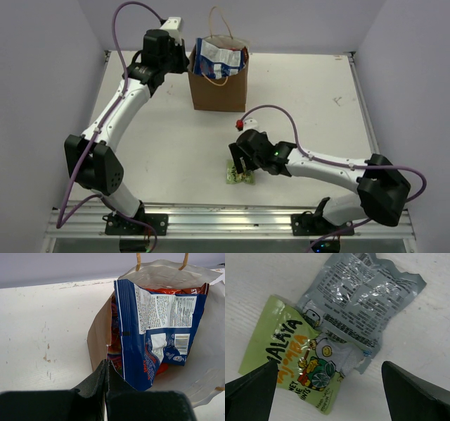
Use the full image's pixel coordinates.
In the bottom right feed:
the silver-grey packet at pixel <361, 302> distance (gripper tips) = 66 mm
